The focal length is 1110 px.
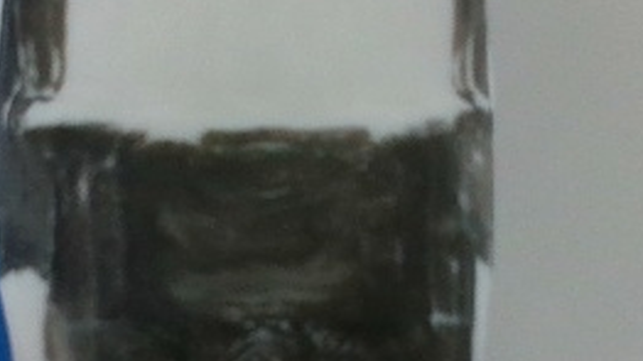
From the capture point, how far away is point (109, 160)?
0.295 ft

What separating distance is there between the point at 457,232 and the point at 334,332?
2.37 inches

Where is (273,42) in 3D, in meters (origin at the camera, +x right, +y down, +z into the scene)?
(-0.004, -0.012, 0.093)

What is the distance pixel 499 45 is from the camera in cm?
16.7

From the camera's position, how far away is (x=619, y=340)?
182 mm

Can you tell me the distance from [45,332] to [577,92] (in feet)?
0.345

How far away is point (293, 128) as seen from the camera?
9.2 centimetres

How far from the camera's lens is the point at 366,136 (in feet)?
0.307

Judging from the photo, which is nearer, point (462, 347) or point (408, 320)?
point (408, 320)

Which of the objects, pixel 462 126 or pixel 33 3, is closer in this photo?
pixel 33 3

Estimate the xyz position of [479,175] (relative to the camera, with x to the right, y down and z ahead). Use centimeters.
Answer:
(2.2, -0.1, 16.1)

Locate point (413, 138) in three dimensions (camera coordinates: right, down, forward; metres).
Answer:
(0.008, -0.004, 0.095)

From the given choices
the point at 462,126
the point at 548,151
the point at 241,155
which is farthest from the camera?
the point at 548,151

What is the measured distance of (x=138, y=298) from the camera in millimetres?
89

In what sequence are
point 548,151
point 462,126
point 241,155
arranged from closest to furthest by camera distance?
point 241,155
point 462,126
point 548,151

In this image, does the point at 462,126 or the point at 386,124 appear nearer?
the point at 386,124

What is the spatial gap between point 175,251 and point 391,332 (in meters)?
0.019

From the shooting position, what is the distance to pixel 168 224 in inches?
3.53

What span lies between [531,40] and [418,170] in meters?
0.079

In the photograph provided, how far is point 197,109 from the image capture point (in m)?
0.091

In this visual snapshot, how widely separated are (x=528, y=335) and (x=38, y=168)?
0.106 meters

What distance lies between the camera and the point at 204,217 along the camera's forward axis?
0.296ft
